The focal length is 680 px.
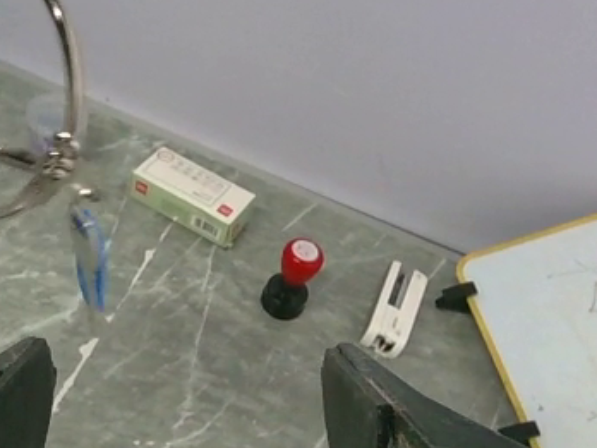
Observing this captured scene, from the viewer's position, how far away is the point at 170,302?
23.30 inches

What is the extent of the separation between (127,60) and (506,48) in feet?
1.262

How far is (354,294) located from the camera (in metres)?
0.667

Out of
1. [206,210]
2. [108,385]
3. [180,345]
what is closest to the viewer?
[108,385]

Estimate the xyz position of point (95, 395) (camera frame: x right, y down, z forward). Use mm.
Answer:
(-159, 134, 506)

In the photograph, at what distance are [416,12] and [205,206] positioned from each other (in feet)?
0.840

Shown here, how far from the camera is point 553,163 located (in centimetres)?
68.7

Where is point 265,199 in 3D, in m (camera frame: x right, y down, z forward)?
(-0.037, -0.025, 0.724)

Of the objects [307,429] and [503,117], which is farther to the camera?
[503,117]

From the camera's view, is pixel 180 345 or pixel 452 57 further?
pixel 452 57

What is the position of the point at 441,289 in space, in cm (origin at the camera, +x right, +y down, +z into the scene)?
(14.4, 6.8, 70.9)

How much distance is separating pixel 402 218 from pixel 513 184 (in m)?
0.123

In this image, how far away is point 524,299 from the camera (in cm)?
65.4

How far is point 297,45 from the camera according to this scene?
0.677m

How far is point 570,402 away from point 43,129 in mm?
533

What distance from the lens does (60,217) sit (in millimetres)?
622

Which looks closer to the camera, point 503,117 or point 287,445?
point 287,445

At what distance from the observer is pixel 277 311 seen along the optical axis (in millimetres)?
611

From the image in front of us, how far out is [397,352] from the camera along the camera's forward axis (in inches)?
24.12

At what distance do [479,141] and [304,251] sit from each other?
228 mm

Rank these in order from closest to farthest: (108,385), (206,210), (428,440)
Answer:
(428,440) → (108,385) → (206,210)

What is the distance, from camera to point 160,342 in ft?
1.834

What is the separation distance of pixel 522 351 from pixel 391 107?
26.2cm
